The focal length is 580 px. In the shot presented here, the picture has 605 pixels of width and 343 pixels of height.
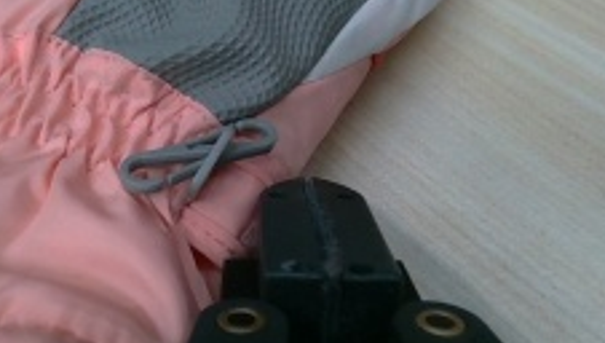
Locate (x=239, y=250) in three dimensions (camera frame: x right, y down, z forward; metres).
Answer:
(-0.011, 0.014, 0.098)

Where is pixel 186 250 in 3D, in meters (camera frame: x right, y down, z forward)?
(-0.020, 0.013, 0.097)

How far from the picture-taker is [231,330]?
6.8 cm

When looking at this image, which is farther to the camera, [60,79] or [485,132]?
[485,132]

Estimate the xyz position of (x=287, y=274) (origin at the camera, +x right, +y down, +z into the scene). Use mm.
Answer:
(-2, 13, 76)

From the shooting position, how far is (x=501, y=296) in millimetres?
126

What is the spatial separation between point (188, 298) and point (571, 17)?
11.9cm

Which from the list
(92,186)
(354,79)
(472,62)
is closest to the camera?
(92,186)

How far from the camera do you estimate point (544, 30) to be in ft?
0.49

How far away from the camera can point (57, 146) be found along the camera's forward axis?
0.10 m

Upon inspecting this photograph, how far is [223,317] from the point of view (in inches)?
2.77

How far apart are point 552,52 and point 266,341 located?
0.12 meters

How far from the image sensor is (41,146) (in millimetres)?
104

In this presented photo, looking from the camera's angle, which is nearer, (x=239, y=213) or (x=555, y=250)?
(x=239, y=213)

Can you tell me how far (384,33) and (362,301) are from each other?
0.200 feet

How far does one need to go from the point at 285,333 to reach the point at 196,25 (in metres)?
0.06

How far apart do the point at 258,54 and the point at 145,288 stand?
0.147 ft

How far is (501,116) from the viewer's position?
14.2cm

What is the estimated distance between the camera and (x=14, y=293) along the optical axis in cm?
8.6

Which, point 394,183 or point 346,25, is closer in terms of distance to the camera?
point 346,25

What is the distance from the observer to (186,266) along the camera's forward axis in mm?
95

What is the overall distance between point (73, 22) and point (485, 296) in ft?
0.33

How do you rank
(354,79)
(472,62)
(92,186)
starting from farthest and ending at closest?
(472,62)
(354,79)
(92,186)
